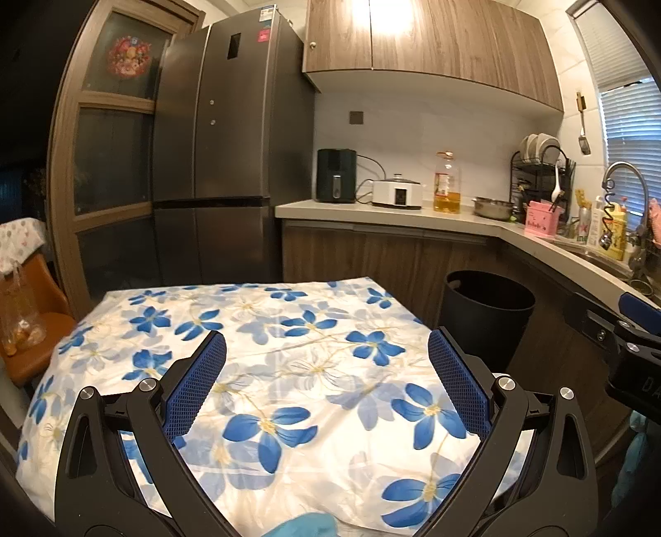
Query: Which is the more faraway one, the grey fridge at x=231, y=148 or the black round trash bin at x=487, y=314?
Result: The grey fridge
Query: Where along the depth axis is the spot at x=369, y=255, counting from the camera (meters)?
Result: About 1.046 metres
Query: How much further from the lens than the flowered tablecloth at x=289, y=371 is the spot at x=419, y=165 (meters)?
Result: About 1.049 metres
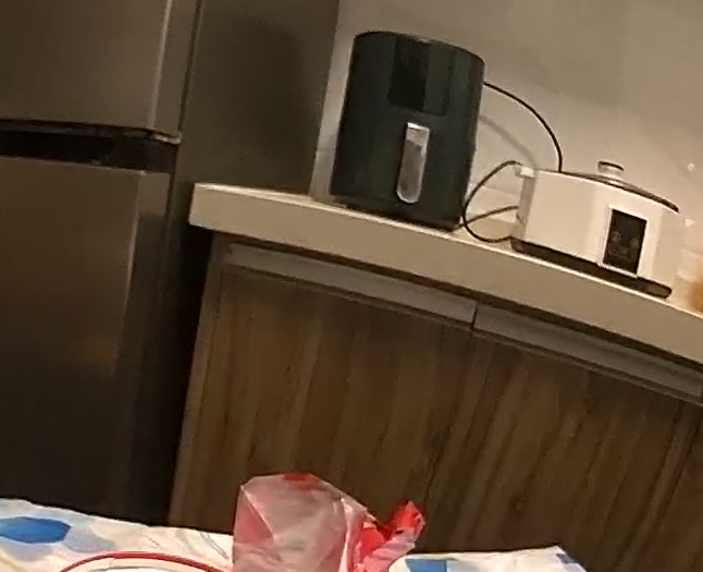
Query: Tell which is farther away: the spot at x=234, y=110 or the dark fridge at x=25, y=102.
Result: The spot at x=234, y=110
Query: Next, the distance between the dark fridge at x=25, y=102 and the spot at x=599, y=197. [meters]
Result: About 0.746 metres
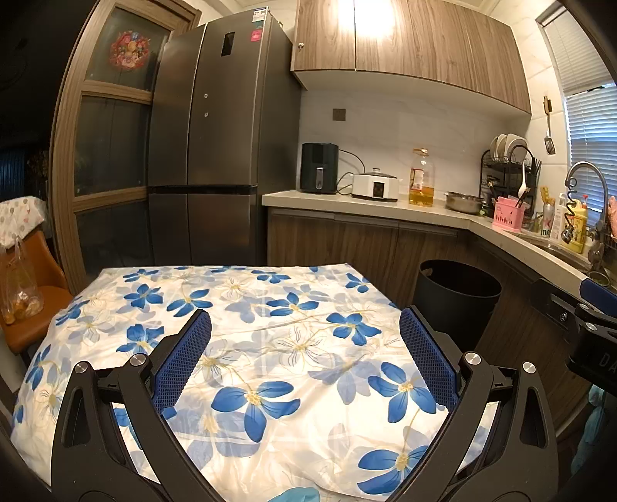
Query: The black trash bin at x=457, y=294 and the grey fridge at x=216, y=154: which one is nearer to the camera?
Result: The black trash bin
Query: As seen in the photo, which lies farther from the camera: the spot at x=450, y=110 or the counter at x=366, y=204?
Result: The spot at x=450, y=110
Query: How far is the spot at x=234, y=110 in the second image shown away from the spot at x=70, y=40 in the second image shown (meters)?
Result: About 0.244 metres
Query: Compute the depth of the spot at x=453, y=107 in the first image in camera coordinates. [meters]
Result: About 1.209 metres
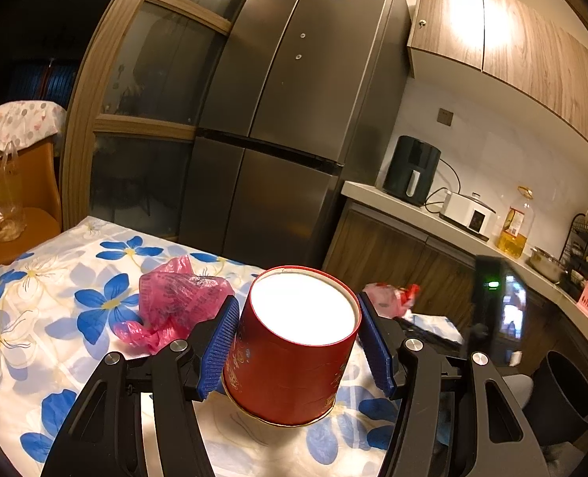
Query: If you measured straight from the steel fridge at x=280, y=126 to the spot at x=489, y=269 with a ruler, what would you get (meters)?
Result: About 0.756 metres
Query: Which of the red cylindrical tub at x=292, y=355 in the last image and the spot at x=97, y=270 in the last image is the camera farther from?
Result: The spot at x=97, y=270 in the last image
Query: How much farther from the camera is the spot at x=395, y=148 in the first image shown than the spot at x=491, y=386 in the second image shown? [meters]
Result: 0.656 metres
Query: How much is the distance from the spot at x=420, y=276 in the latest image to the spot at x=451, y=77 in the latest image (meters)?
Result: About 1.009 metres
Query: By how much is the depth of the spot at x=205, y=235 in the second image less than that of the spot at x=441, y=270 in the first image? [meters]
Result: 0.202 metres
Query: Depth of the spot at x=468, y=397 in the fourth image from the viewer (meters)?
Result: About 0.047 metres
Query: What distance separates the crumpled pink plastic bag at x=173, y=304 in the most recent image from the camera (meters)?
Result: About 0.165 metres
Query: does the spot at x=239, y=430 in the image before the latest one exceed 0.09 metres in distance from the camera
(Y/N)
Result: Y
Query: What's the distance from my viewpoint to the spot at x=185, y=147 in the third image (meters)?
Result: About 0.962 metres
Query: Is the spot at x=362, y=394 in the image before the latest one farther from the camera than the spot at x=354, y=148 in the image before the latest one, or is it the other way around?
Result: The spot at x=354, y=148 in the image before the latest one
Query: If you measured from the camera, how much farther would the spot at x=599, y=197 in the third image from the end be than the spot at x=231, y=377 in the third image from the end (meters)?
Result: About 0.126 metres
